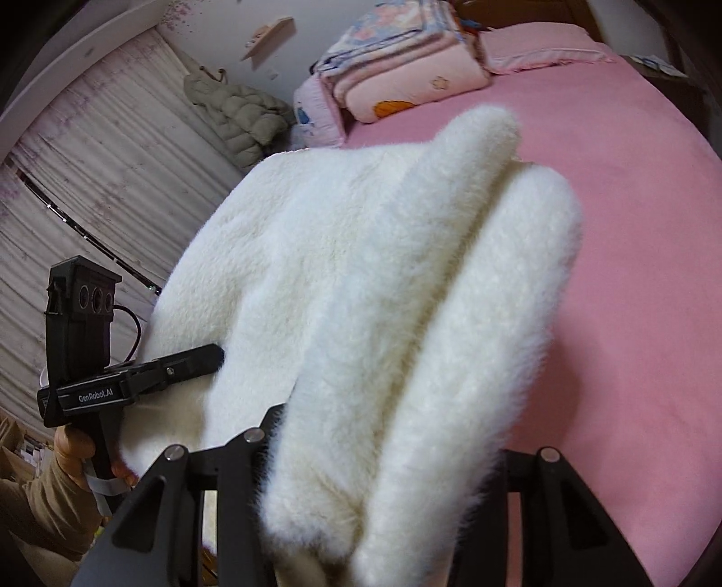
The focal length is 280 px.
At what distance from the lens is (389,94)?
34.76 inches

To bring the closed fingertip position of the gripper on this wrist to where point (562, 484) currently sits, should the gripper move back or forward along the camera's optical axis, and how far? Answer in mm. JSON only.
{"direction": "back", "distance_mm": 78}

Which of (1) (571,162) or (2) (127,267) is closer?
(1) (571,162)

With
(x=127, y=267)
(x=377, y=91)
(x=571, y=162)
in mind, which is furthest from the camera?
(x=127, y=267)

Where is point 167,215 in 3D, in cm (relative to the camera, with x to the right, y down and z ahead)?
(-130.7, -64.3, 144.4)

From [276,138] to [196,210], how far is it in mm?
759

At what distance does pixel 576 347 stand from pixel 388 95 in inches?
44.77

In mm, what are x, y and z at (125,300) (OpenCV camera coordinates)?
(-1517, -66, 1300)

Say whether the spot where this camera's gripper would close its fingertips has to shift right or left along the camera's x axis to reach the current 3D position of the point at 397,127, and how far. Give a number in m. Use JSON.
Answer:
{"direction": "right", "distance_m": 0.138}

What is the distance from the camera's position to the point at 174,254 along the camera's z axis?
155.0cm

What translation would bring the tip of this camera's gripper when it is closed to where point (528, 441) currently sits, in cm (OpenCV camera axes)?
(19.1, 11.4, 12.2)

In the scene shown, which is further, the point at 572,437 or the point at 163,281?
the point at 163,281

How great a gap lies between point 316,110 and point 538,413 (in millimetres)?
1344

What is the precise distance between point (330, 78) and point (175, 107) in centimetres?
133.8

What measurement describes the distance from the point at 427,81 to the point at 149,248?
1.819 m

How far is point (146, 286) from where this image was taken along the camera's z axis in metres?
1.415

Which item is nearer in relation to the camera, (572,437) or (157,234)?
(572,437)

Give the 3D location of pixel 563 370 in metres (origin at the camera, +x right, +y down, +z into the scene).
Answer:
(0.243, 0.071, 0.263)

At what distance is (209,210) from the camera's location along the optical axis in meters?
1.684

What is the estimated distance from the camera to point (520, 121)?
53.2cm

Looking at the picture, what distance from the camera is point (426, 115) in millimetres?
817

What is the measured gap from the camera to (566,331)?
28.1 cm

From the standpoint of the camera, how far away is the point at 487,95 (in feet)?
2.244

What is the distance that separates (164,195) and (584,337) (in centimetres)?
212.3

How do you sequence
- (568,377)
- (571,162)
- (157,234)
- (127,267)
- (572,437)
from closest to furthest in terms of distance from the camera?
(572,437), (568,377), (571,162), (127,267), (157,234)

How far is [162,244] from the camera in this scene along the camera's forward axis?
4.794ft

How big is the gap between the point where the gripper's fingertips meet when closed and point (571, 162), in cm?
61.0
